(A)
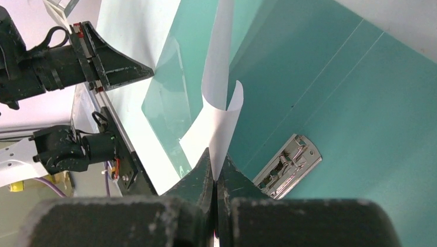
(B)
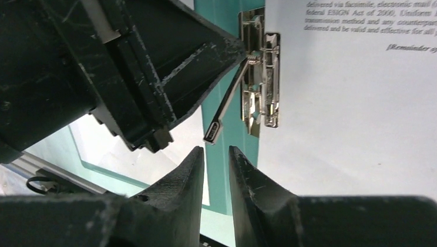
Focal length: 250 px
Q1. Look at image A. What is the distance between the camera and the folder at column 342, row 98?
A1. 217 mm.

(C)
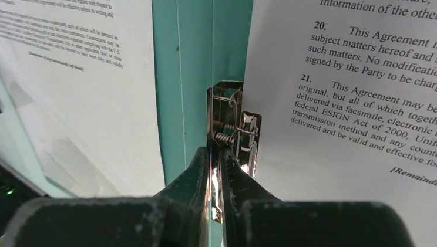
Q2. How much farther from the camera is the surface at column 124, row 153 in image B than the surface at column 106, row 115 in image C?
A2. 108 mm.

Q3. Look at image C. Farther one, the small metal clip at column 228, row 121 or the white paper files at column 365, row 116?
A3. The small metal clip.

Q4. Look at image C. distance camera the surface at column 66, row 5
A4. 160 mm.

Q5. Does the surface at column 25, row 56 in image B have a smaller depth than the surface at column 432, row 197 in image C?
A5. Yes.

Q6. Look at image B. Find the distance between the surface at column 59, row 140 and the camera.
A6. 359 mm.

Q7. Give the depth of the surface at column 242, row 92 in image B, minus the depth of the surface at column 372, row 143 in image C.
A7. 87 mm.

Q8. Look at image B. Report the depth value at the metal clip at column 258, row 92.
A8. 188 mm.

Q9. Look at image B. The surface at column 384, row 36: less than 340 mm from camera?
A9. Yes.

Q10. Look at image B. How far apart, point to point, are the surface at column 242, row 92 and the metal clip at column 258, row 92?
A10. 13 mm.

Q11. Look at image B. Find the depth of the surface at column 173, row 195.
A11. 78 mm.

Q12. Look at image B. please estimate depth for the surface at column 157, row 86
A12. 111 mm.

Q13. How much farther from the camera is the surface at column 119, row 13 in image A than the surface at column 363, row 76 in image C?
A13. 411 mm.

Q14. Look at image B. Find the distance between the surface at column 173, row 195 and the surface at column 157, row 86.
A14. 52 mm.

